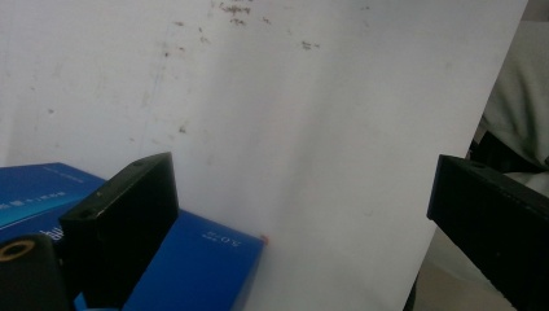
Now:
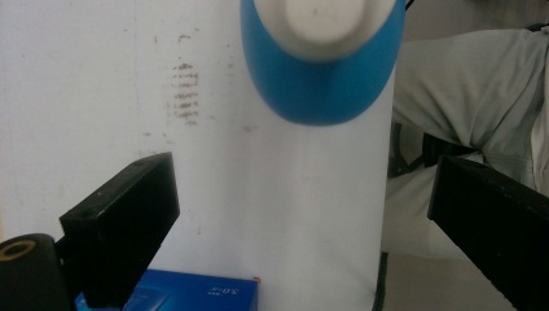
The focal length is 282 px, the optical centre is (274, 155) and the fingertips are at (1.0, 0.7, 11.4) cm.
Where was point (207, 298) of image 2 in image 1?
[200, 240]
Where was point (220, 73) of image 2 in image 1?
out of view
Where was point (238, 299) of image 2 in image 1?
[238, 255]
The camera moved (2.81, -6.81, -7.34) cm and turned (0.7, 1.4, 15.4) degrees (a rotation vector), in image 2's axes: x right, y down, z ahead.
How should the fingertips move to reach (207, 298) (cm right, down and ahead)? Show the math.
In image 1: (200, 240)
Lens distortion: small
Corrected for the turn = (200, 240) rotated by (-0.7, -1.4, -15.4) degrees = (218, 262)
Disparity in y = 262 − 298 = -36 px
Pixels from centre = 262 − 155 = 107 px
Depth = (focal length × move down − pixels from centre × move ahead) ÷ disparity = (282 × (-6.81) − 107 × (-7.34)) ÷ (-36) = (-1920.42 − (-785.38)) ÷ (-36) = -1135.04 ÷ (-36) = 31.5 cm
Right of the camera = (x − centre x) × depth ÷ focal length = (207 − 274) × 31.5 ÷ 282 = -7.5 cm
Down from the camera = (y − centre y) × depth ÷ focal length = (298 − 155) × 31.5 ÷ 282 = 16.0 cm
From the fingertips = (right, down, depth) − fingertips = (-7.5, 16.0, 31.5) − (1.0, 0.7, 11.4) = (-8.5, 15.3, 20.1) cm
Would closing now pinch that exact spot? no
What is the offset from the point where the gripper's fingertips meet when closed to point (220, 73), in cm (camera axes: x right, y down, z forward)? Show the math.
In image 1: out of view, so can't triangulate
Depth ≈ 32.6 cm
Right of the camera = (x − centre x) × depth ÷ focal length = (220 − 274) × 32.6 ÷ 282 = -6.2 cm
Down from the camera = (y − centre y) × depth ÷ focal length = (73 − 155) × 32.6 ÷ 282 = -9.5 cm
From the fingertips = (right, down, depth) − fingertips = (-6.2, -9.5, 32.6) − (1.0, 0.7, 11.4) = (-7.2, -10.2, 21.2) cm
Would closing now pinch that exact spot? no
